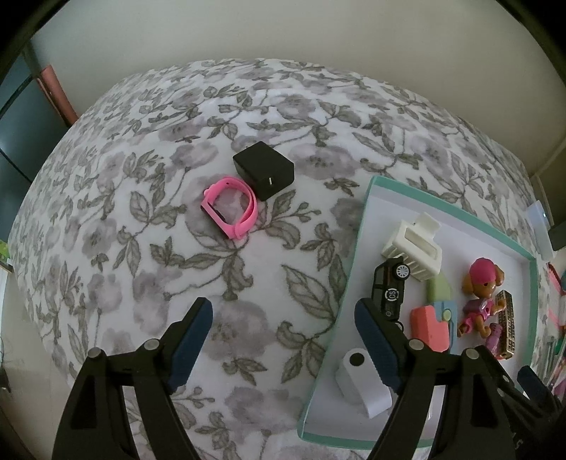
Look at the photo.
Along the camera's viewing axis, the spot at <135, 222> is 212mm out.
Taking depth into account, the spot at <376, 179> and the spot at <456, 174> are 165mm apart.
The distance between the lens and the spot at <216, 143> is 250mm.
